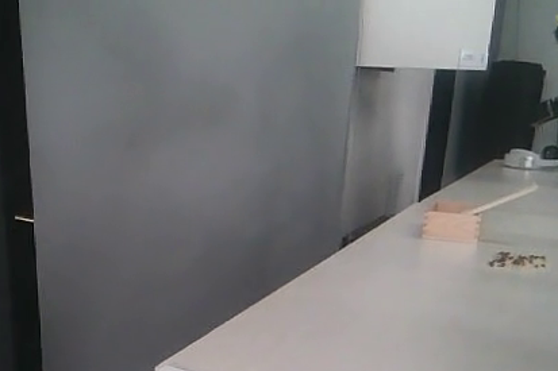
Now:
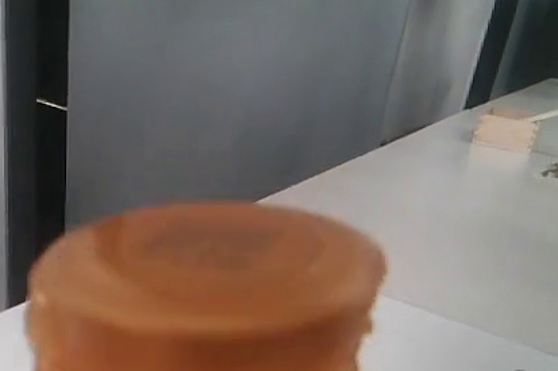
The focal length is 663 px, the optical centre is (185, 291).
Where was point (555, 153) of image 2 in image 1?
[501, 239]
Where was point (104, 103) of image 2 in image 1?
[73, 245]
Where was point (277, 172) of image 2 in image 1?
[246, 280]
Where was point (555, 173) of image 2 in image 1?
[501, 262]
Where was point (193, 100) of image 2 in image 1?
[157, 229]
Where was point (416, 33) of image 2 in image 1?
[362, 134]
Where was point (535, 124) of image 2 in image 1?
[477, 216]
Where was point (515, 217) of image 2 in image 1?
[466, 314]
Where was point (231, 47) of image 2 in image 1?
[187, 178]
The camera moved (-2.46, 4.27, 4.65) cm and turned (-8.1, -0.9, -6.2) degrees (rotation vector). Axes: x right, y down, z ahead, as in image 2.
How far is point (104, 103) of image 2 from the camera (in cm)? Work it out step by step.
In image 1: (73, 245)
Lens distortion: small
Corrected for the turn = (73, 245) rotated by (8.1, 0.9, 6.2) degrees = (92, 138)
Shift in y = 138 - 103 = 35 px
Pixels from centre = 138 - 291 = -153 px
Depth = (focal length * move down - pixels from centre * move ahead) / shift = (663 * 4.27 - (-153) * 4.65) / 35 = (2831.01 - (-711.45)) / 35 = 3542.46 / 35 = 101.2 cm
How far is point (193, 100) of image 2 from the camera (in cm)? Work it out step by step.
In image 1: (157, 229)
Lens distortion: small
Corrected for the turn = (157, 229) rotated by (8.1, 0.9, 6.2) degrees = (179, 131)
Shift in y = 131 - 100 = 31 px
Pixels from centre = 131 - 291 = -160 px
Depth = (focal length * move down - pixels from centre * move ahead) / shift = (663 * 4.27 - (-160) * 4.65) / 31 = (2831.01 - (-744)) / 31 = 3575.01 / 31 = 115.3 cm
